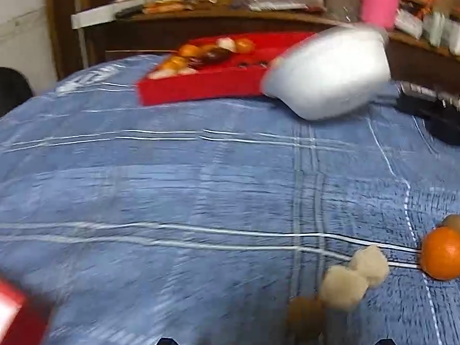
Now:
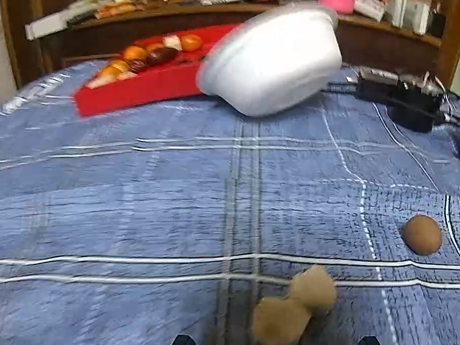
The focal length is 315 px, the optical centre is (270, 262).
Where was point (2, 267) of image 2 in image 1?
[74, 229]
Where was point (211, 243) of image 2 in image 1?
[281, 222]
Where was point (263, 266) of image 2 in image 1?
[328, 243]
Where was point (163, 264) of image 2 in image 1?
[240, 235]
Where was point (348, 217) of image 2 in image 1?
[394, 212]
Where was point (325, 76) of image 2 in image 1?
[373, 90]
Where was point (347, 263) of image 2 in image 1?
[395, 247]
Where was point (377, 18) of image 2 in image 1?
[416, 36]
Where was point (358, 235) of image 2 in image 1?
[403, 227]
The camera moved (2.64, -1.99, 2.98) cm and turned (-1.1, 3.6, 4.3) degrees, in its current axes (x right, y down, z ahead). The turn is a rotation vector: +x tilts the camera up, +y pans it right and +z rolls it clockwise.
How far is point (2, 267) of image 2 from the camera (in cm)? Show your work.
Same point in image 1: (74, 229)
Lens distortion: too large to triangulate
Depth: about 15.5 cm
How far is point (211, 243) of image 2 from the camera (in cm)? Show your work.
Same point in image 1: (281, 222)
Lens distortion: small
Without the rotation = (281, 222) rotated by (1.1, -3.6, -4.3) degrees = (258, 216)
Parallax in x = 258 - 211 = 47 px
Pixels from centre = 258 - 270 = -12 px
Depth = (focal length * move right - pixels from centre * move ahead) / parallax = (315 * 2.64 - (-12) * 2.98) / 47 = (831.6 - (-35.76)) / 47 = 867.36 / 47 = 18.5 cm
